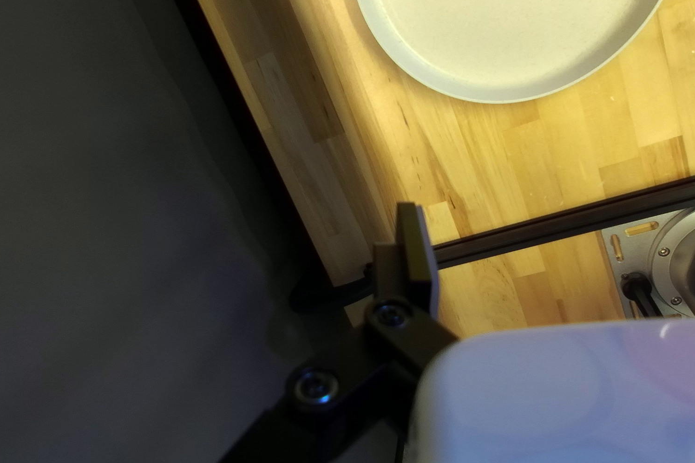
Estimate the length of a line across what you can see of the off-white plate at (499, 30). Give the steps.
Real size: about 21.4 cm
Edge pixels: (372, 32), (637, 32)
Size in pixels = 637 - 372 = 265 px
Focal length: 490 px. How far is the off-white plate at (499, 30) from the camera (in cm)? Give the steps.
Distance = focal length * real size / size in pixels = 490 * 21.4 / 265 = 39.6 cm
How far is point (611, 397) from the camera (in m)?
0.066
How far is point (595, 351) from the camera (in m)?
0.073
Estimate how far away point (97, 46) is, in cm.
47.9
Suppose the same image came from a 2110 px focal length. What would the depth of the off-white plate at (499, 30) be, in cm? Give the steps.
Distance = focal length * real size / size in pixels = 2110 * 21.4 / 265 = 170.4 cm
